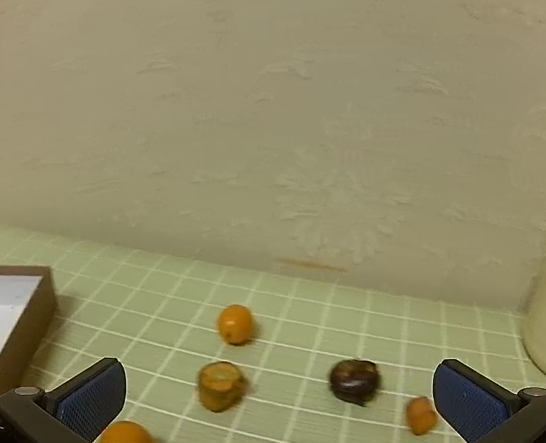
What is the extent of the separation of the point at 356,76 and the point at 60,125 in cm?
35.2

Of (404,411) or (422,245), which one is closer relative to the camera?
(404,411)

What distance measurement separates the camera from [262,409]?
324 mm

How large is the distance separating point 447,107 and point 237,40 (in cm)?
21.0

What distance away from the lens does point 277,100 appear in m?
0.449

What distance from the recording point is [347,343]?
395mm

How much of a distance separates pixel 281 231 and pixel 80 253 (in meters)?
0.235

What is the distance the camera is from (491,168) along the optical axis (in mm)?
416

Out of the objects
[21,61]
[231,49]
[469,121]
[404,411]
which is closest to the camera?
[404,411]

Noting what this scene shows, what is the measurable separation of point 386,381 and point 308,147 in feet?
0.768

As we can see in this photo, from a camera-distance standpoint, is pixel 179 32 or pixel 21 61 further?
pixel 21 61

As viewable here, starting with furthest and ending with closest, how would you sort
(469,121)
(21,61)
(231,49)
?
1. (21,61)
2. (231,49)
3. (469,121)

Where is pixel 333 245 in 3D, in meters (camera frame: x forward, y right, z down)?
(0.493, 0.064, 0.025)

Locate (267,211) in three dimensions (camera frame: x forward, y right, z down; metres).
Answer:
(0.497, -0.006, -0.011)

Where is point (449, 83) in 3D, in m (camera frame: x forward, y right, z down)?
(0.398, 0.161, -0.129)

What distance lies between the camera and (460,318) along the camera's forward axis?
1.412ft

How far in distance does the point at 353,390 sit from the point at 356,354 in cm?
6.1

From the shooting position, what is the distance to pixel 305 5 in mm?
405

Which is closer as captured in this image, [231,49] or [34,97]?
[231,49]

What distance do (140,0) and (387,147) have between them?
0.296 meters

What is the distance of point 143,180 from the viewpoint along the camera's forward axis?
0.523 metres

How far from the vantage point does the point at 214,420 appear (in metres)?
0.312

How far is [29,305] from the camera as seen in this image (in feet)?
1.161
